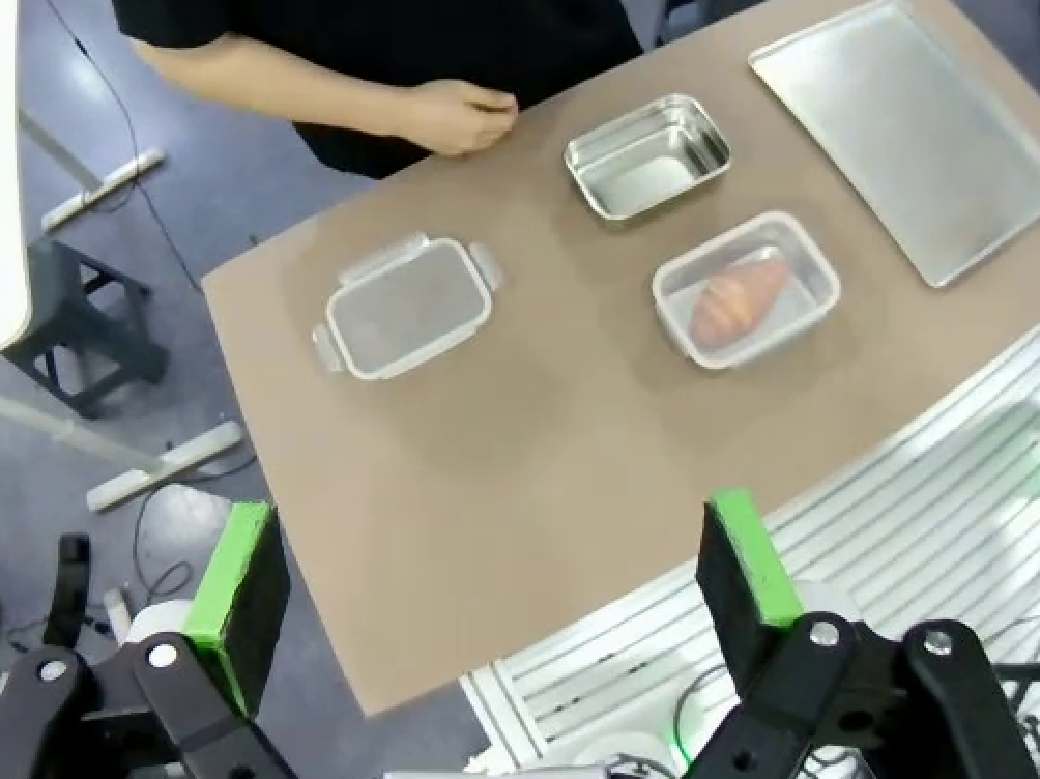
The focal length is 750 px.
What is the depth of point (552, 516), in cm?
77.5
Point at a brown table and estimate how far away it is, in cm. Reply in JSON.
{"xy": [516, 485], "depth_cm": 79.4}
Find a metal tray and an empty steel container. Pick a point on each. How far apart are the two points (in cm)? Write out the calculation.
Metal tray: pixel (914, 133), depth ≈ 88.7 cm
Empty steel container: pixel (645, 158), depth ≈ 93.0 cm
Offset across the image ≈ 37.7 cm
Depth offset = 93.0 − 88.7 = 4.3 cm
Total distance = √(offset across the image² + depth offset²) = √(37.7² + 4.3²) = 37.9 cm
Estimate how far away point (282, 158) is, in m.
2.15
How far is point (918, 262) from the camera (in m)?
0.81
